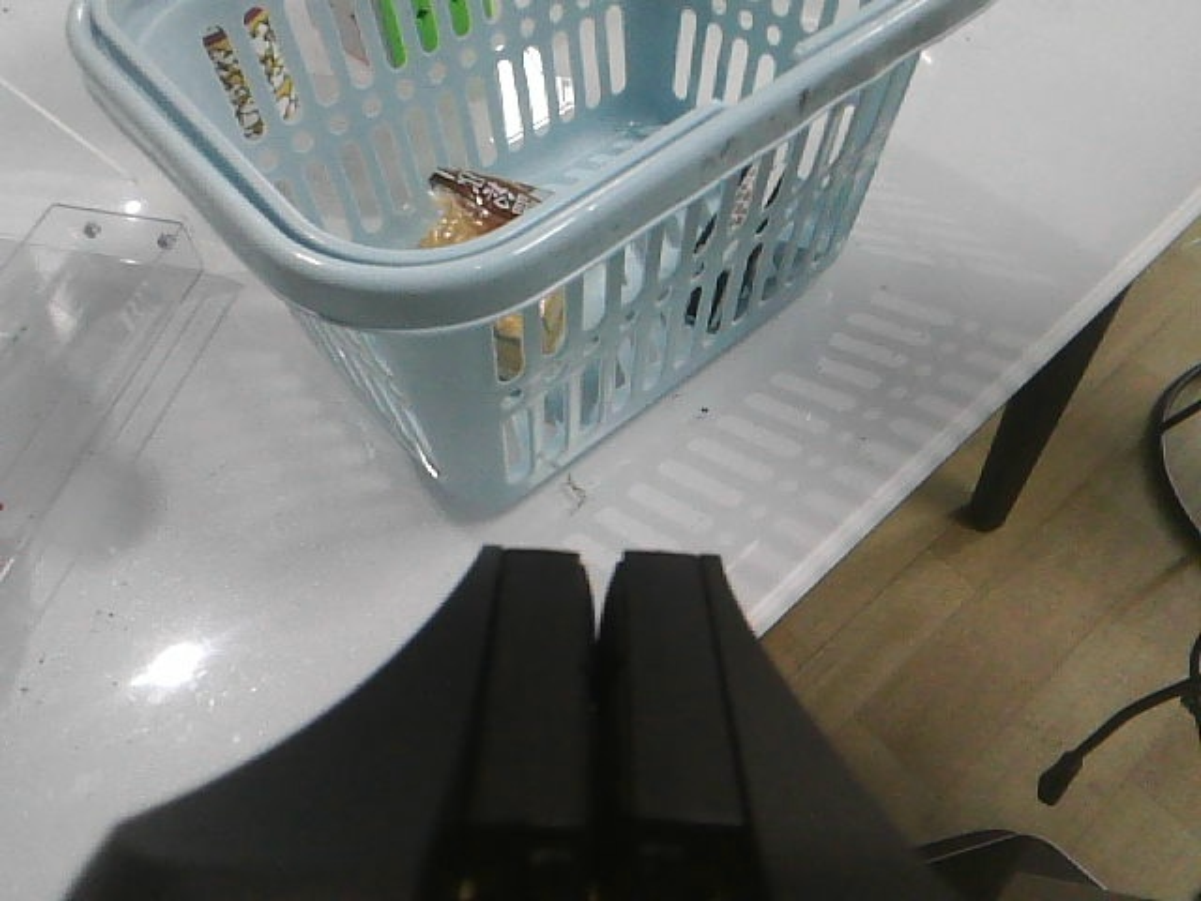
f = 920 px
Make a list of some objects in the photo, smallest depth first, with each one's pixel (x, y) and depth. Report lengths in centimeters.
1. light blue plastic basket: [700, 164]; 28.1 cm
2. brown snack package: [471, 205]; 43.5 cm
3. clear plastic container: [104, 316]; 49.3 cm

